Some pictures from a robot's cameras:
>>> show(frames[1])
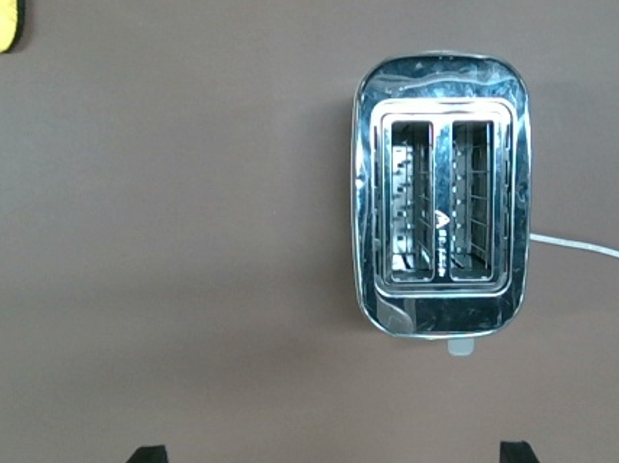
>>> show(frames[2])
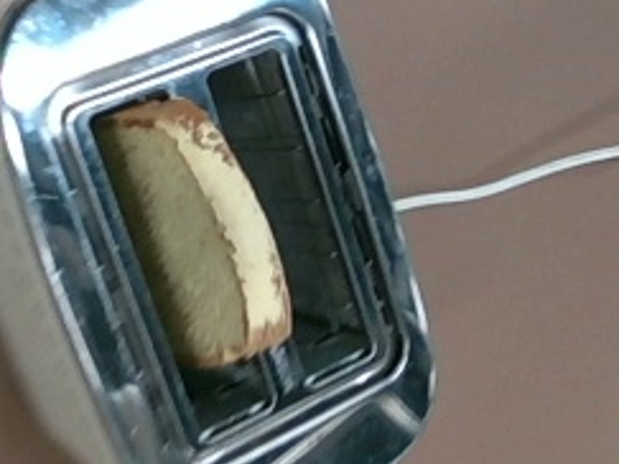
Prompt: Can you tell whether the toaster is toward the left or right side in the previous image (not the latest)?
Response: Right

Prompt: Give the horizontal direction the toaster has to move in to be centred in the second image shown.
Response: Right

